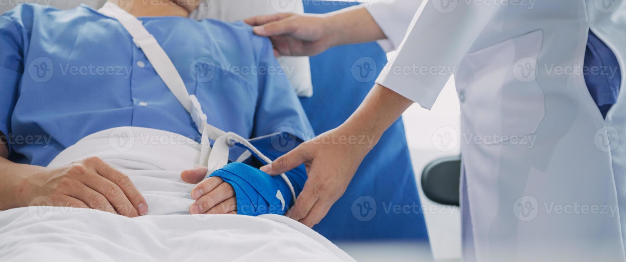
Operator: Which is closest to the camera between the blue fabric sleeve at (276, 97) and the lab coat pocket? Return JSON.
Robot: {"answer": "lab coat pocket"}
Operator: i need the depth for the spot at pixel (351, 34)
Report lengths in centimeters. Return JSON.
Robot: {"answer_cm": 119.1}
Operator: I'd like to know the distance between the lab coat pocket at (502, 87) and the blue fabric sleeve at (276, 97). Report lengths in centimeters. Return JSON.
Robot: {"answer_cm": 43.1}
